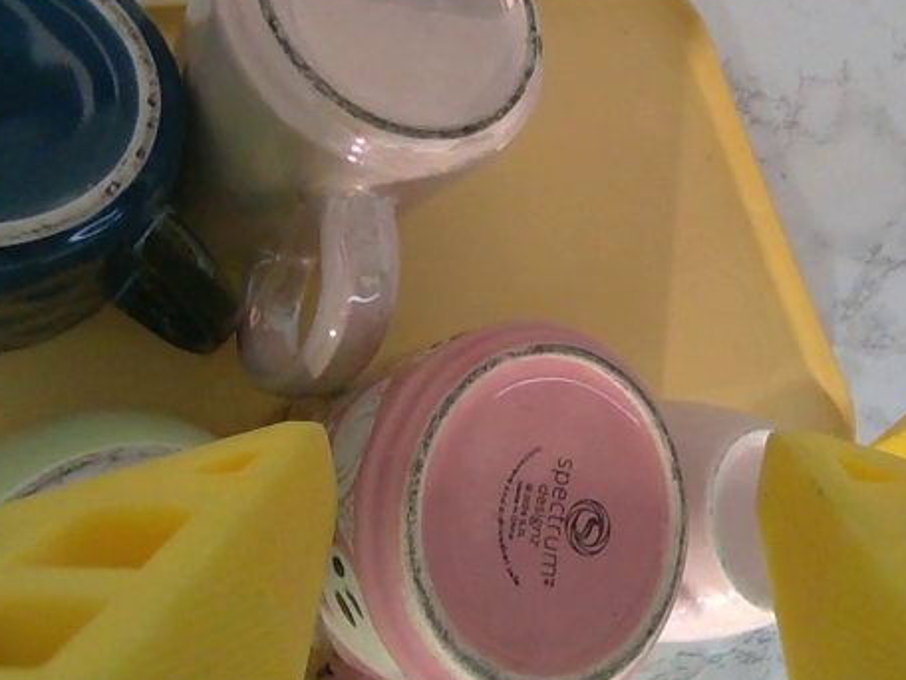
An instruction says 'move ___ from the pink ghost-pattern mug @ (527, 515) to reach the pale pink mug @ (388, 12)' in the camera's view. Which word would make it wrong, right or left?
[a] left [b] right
[b] right
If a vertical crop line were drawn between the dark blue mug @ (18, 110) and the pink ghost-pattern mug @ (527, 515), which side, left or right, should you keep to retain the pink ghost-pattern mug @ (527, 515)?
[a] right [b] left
[a] right
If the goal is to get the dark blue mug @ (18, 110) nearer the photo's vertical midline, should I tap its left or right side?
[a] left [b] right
[a] left
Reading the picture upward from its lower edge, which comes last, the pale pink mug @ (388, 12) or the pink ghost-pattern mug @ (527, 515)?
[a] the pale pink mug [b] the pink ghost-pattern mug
[a] the pale pink mug
